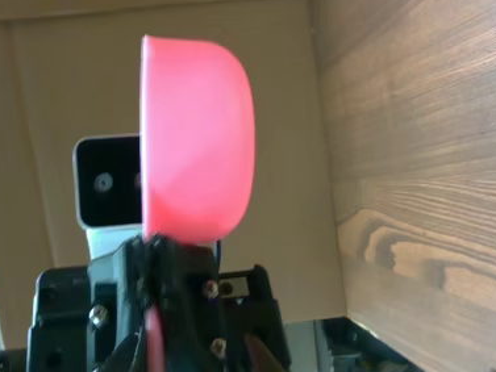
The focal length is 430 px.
Query: Ignore everything else; how wide is the scoop at (198, 139) (cm)? Roughly is fine.
Result: 3 centimetres.
Query: Along its longest axis, how long is the scoop at (198, 139) (cm)? Roughly is fine.
Result: 6 centimetres.
Query: how far away is the scoop at (198, 139) from the camera in this shot
[cm] Roughly is fine.
Result: 12 centimetres.
